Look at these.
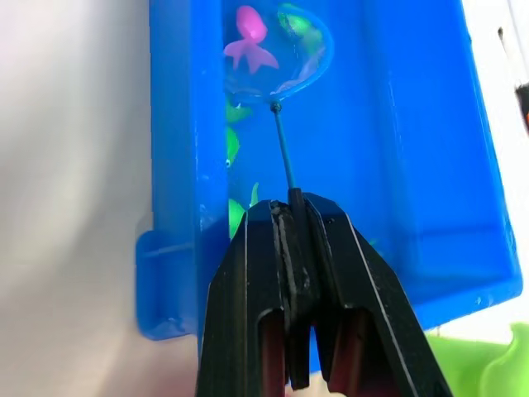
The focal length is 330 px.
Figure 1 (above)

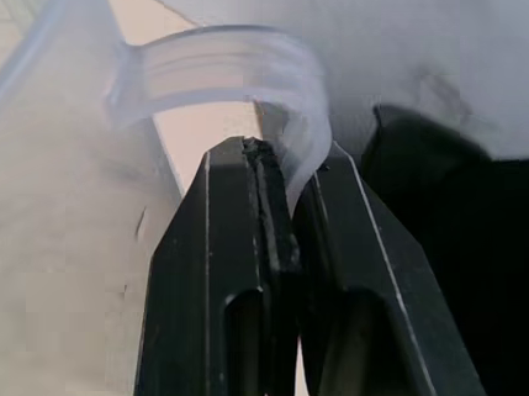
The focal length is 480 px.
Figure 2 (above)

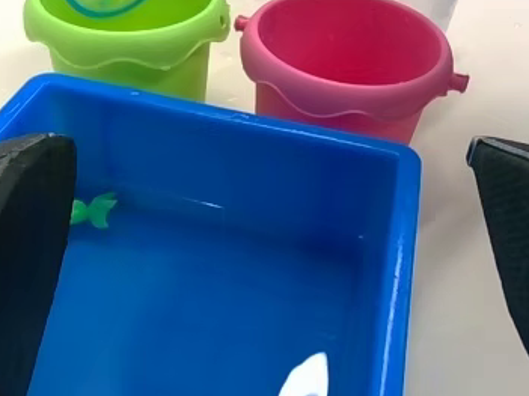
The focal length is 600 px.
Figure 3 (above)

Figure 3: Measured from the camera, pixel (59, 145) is 0.09 m away.
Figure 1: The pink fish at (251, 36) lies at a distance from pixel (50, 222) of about 0.13 m.
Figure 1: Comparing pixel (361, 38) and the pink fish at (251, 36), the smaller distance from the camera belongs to the pink fish at (251, 36).
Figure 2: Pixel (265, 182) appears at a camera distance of 0.07 m.
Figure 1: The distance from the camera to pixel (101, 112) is 0.15 m.
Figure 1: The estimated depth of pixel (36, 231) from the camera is 0.13 m.
